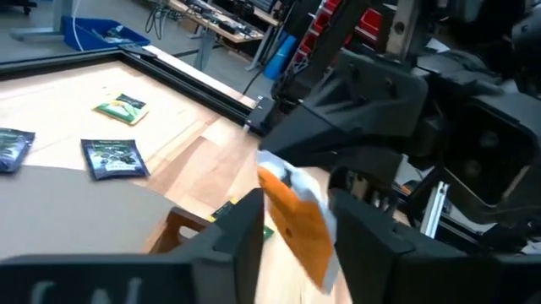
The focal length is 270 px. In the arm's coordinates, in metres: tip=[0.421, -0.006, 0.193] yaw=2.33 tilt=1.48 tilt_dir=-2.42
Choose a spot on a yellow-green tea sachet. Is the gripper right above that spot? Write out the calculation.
Yellow-green tea sachet: at (127, 109)
Where the gripper would land: (298, 202)
Offset right in the picture: about -0.194 m
Offset up in the picture: about 0.340 m
Picture right, in the arm's axes = (cos(yaw), sin(yaw)) = (cos(2.33), sin(2.33)) = (-0.688, 0.725)
Picture up, in the arm's axes = (-sin(yaw), cos(yaw)) = (-0.725, -0.688)
Move = offset right * picture right + offset up * picture up = -0.194 * (-0.688, 0.725) + 0.340 * (-0.725, -0.688) = (-0.113, -0.375) m
Target = tip + move = (0.421, -0.006) + (-0.113, -0.375) = (0.308, -0.381) m
Distance to move = sqrt((-0.113)^2 + (-0.375)^2) = 0.392 m
Lined up (within 0.02 m)? 0.392 >= 0.02, so no
